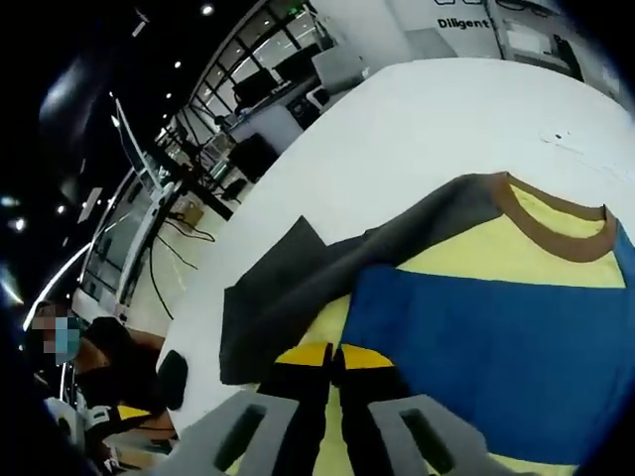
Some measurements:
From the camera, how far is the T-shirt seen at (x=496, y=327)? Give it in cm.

8.7

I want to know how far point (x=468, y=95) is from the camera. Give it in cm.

22.9

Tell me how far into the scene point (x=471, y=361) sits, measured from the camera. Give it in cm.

8.5

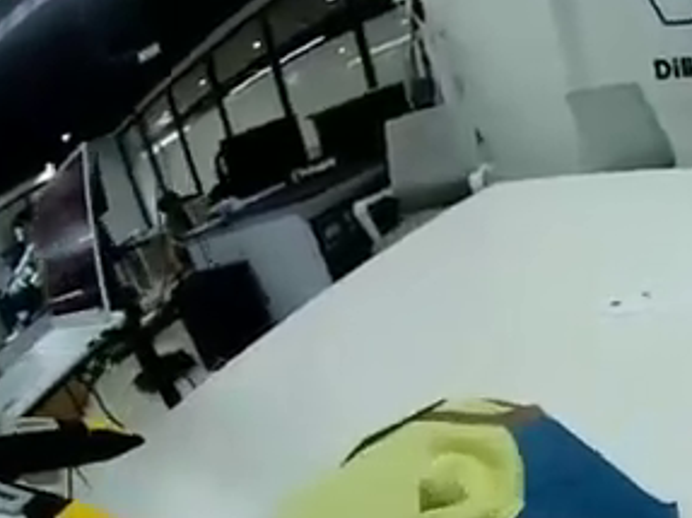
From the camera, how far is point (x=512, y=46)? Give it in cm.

232.2

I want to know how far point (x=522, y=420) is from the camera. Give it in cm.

31.4

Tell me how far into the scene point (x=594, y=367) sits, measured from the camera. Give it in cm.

36.5

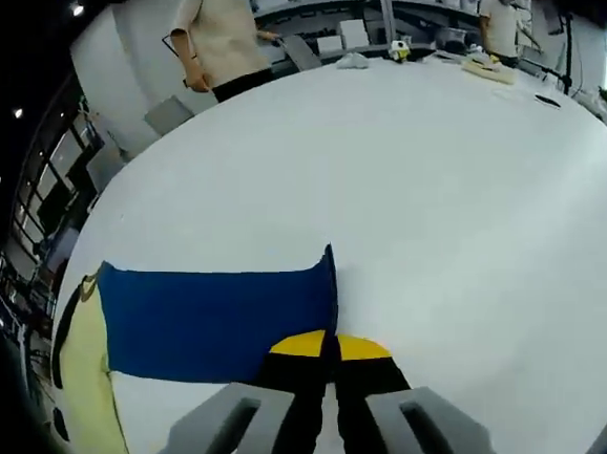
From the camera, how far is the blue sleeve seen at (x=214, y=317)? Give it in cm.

15.9

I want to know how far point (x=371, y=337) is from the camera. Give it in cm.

12.5

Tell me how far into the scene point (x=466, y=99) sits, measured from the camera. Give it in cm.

30.3

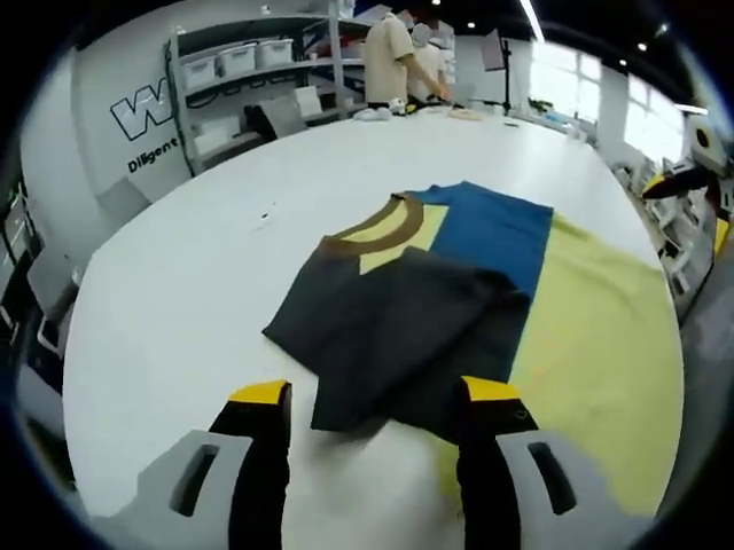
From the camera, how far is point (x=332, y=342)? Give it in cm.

16.1

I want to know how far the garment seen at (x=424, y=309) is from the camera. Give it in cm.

17.4

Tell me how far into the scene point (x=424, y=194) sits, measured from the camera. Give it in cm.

31.3

